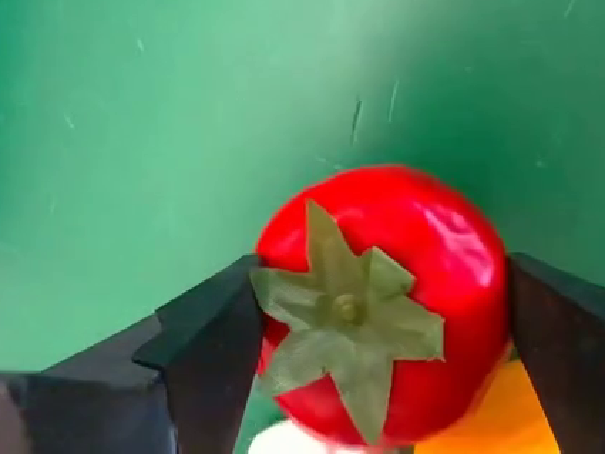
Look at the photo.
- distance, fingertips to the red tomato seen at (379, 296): 0.019 metres.
